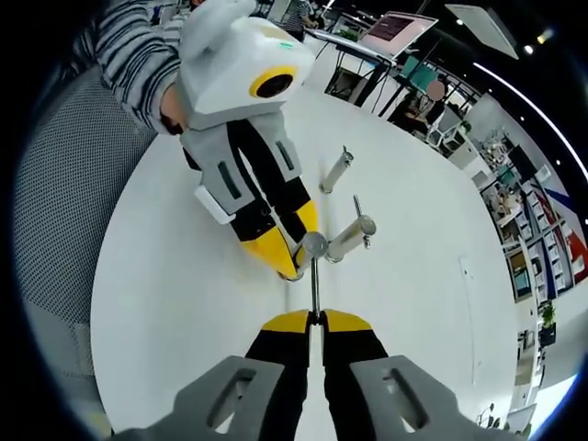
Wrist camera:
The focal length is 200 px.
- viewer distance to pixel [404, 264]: 24.2 centimeters
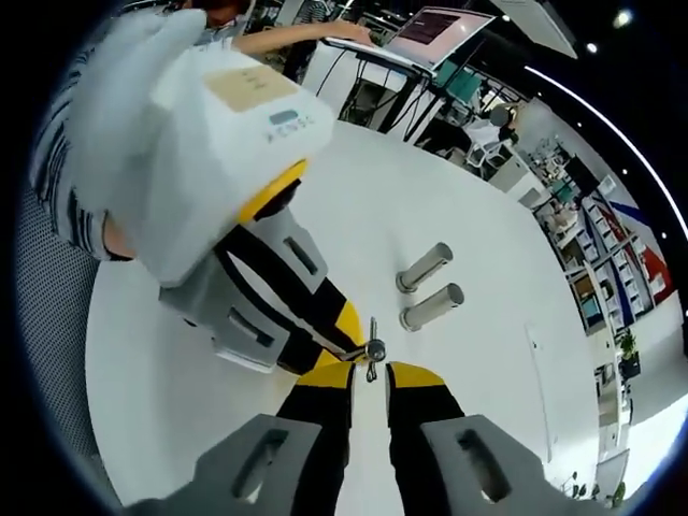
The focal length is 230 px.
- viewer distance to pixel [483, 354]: 23.2 centimeters
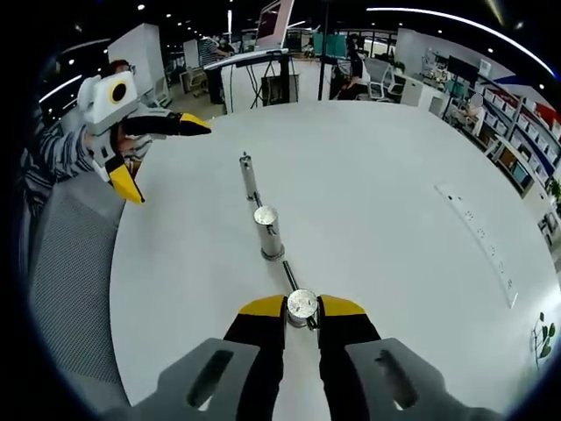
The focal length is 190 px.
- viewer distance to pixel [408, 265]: 18.7 centimeters
